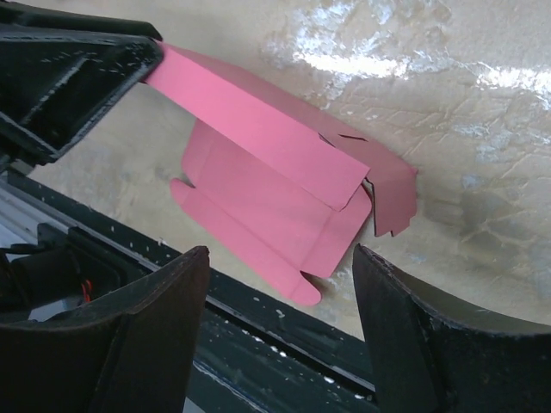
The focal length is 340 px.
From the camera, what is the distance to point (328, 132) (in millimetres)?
160

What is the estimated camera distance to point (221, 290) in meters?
0.306

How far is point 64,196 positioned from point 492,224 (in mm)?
482

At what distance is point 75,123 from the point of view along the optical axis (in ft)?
0.610

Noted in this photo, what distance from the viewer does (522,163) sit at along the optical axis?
17.0 centimetres

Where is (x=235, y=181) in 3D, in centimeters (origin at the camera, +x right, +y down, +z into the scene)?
(-3.7, -2.4, 26.9)

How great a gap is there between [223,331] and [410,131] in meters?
0.231

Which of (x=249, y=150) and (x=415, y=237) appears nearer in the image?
(x=249, y=150)

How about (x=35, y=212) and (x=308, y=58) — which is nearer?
(x=308, y=58)

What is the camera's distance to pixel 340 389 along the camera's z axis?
0.250 m

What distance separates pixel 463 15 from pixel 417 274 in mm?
145

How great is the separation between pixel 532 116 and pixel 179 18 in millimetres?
264

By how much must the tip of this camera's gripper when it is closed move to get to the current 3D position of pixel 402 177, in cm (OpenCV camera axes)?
(6.3, -3.5, 2.4)

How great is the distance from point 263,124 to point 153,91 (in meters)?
0.208

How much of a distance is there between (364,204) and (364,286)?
8.6 centimetres

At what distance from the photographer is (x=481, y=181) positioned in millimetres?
181

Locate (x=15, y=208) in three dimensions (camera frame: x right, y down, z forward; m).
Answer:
(-0.424, -0.005, 0.532)

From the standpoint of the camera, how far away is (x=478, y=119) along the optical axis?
0.581ft

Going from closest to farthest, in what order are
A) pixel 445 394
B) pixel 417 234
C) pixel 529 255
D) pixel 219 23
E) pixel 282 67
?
pixel 445 394
pixel 529 255
pixel 417 234
pixel 282 67
pixel 219 23

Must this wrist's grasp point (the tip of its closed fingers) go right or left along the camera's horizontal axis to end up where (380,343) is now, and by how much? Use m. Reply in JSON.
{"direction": "right", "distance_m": 0.033}

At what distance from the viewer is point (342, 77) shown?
21.3cm

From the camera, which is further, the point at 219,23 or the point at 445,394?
the point at 219,23

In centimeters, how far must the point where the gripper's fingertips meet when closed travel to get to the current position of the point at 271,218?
10.3

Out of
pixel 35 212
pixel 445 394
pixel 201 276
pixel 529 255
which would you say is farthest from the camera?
pixel 35 212

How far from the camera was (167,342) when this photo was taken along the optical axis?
0.098m

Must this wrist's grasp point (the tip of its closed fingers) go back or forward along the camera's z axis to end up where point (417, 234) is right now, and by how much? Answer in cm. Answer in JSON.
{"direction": "forward", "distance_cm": 5.5}

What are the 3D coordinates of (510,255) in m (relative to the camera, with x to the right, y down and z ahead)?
(0.122, 0.024, 0.179)
